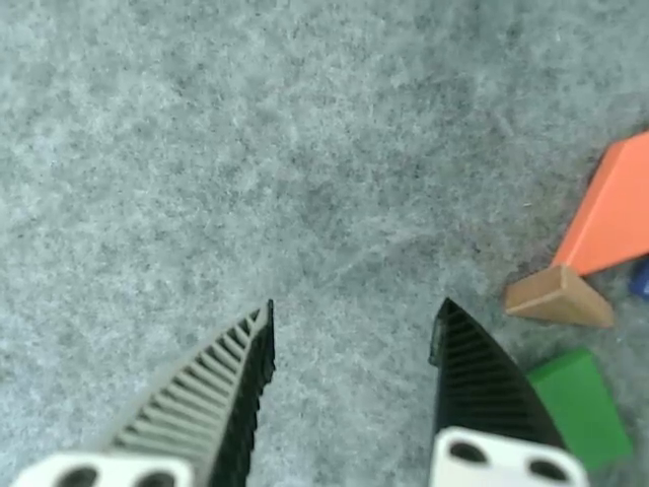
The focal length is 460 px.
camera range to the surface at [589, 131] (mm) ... 142
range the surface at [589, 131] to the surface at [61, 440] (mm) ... 193
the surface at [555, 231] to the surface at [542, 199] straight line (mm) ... 11
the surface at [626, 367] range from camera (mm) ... 146
